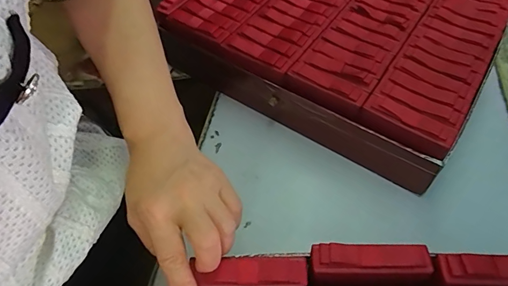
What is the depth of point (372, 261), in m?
0.272
